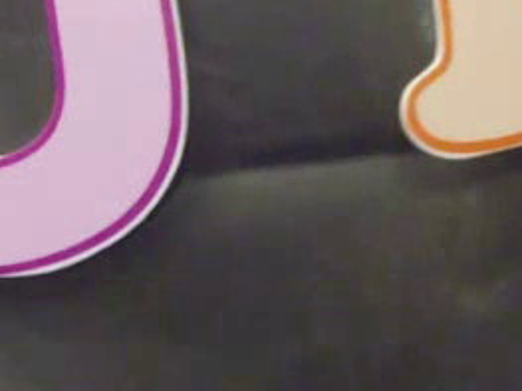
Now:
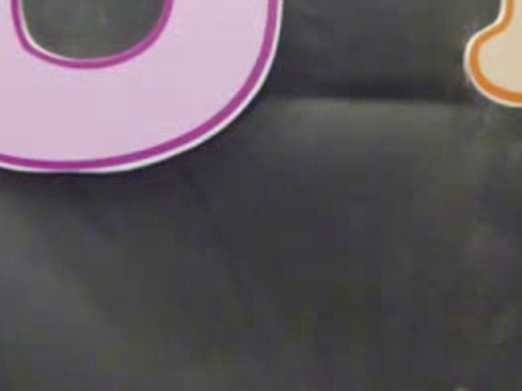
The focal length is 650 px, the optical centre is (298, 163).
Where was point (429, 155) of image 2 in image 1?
[377, 212]
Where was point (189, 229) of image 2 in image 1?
[134, 321]
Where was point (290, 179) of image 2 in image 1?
[230, 259]
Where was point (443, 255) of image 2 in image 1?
[407, 314]
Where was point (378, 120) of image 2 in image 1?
[314, 183]
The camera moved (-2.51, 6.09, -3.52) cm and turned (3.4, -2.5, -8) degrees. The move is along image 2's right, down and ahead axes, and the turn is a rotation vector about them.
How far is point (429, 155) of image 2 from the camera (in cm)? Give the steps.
In image 1: (377, 212)
Lens distortion: too large to triangulate
Estimated depth: about 36.3 cm
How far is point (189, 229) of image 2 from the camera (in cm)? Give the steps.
In image 1: (134, 321)
Lens distortion: too large to triangulate
Estimated depth: about 36.1 cm
